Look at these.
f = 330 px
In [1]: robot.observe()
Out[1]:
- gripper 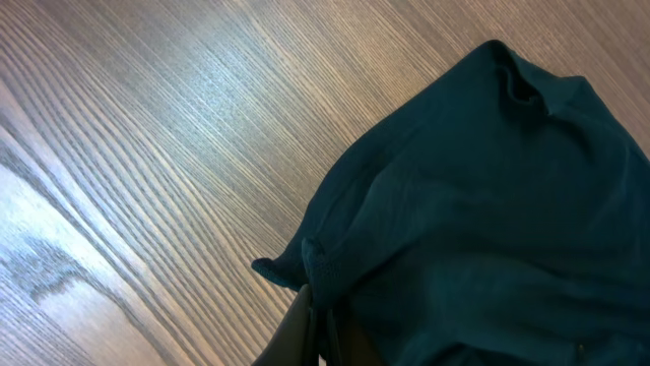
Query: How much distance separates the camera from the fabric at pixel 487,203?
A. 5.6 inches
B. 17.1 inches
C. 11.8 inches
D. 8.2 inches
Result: C
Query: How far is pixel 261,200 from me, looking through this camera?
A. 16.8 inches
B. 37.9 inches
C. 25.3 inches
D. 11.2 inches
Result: D
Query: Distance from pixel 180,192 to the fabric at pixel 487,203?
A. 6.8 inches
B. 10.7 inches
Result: B
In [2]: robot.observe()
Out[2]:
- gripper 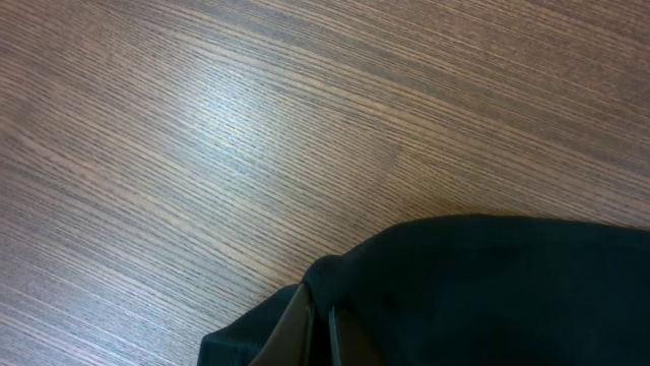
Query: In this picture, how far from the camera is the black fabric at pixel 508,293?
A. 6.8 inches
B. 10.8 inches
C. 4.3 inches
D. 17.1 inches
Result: A
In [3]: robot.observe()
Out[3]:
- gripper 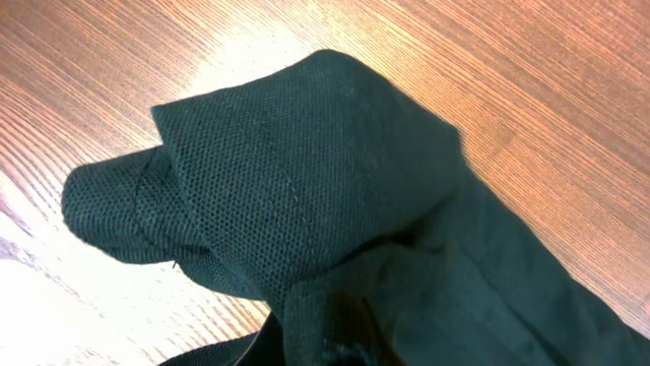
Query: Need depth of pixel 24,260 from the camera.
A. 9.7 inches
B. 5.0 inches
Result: A
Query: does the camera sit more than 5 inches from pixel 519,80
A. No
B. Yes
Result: B
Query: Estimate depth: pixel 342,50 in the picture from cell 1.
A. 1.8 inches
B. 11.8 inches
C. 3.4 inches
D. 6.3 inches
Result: B
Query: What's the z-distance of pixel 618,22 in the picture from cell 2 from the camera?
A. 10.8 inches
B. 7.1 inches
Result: B
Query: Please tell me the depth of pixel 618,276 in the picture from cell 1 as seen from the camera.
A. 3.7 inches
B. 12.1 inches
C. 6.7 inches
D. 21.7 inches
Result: B
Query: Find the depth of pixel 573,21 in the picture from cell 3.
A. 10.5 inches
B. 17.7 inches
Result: A
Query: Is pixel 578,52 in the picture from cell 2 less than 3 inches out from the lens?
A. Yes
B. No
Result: B
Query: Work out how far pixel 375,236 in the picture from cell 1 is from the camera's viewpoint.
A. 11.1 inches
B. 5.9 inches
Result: A
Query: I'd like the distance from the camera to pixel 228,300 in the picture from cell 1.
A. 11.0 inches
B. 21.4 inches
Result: A
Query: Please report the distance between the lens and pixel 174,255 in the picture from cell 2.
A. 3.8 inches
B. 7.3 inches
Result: B
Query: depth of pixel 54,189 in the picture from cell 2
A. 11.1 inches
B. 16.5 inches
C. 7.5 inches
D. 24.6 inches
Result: C
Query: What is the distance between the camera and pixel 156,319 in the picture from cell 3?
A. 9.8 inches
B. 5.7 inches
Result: A
